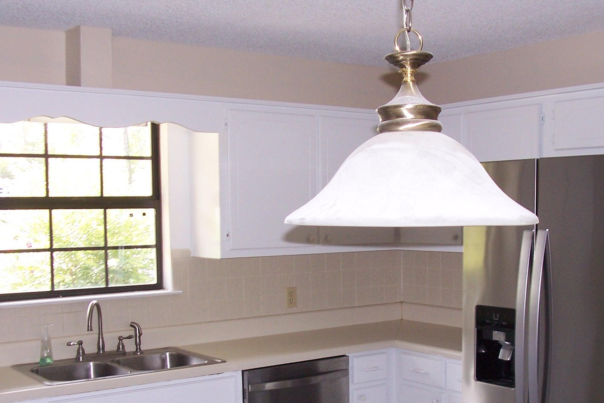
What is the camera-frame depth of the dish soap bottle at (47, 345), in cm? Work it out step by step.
Edge pixels: (46, 324), (46, 365)
Physical span across the view ≈ 18.8 cm
Span in the image = 365 − 324 = 41 px
Focal length ≈ 810 px
Distance from the camera = focal length × physical span / span in the image = 810 × 18.8 / 41 = 371.4 cm
